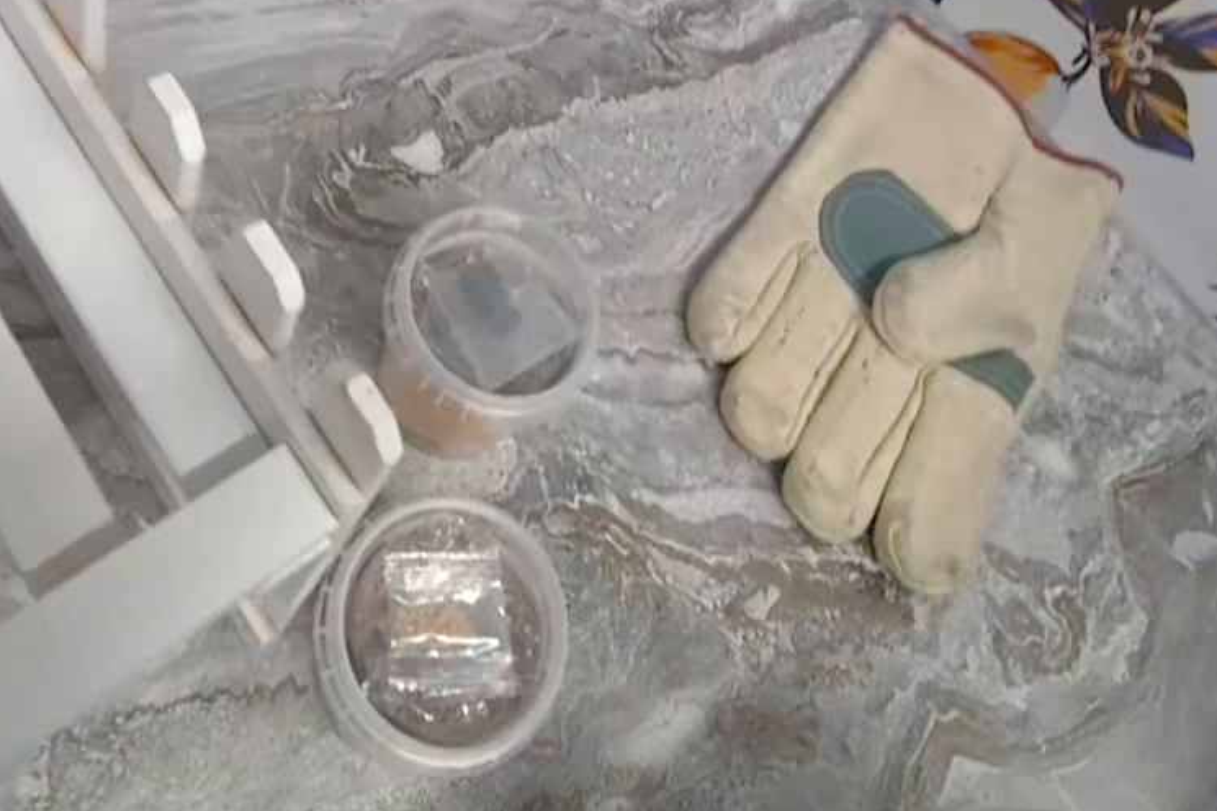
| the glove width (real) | 134 millimeters |
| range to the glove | 451 millimeters |
